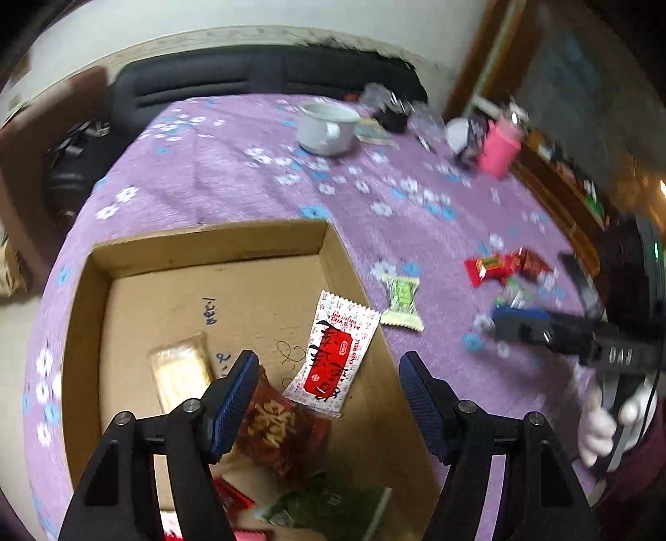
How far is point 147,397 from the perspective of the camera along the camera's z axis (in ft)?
0.412

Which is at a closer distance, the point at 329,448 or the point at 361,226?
the point at 329,448

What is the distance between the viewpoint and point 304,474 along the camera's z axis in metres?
0.124

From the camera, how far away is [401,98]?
1.166 m

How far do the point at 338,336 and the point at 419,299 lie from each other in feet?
0.356

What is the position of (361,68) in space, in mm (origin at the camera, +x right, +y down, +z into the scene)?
(178, -1208, 1024)

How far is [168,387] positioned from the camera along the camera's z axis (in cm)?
12.4

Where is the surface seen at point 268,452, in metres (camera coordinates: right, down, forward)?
(-0.031, 0.086, 0.110)

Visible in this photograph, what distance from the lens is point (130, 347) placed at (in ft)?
0.458

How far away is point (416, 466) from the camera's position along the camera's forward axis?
12.0 cm

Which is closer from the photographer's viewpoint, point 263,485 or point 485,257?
point 263,485

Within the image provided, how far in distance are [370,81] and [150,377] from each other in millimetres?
1577

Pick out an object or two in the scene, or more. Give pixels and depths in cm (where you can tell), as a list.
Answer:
- brown snack bag (279, 433): 11.3 cm
- cardboard box (207, 246): 17.9 cm
- white-and-red packet (333, 354): 14.8 cm
- black sofa (266, 75): 92.8 cm
- green packet (325, 507)
- pale biscuit pack (179, 374): 13.0 cm

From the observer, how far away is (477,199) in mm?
372

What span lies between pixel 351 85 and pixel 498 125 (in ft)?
3.430

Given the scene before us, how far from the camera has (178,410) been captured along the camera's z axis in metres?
0.066

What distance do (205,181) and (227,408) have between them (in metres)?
0.259

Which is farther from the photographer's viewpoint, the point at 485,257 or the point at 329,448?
the point at 485,257
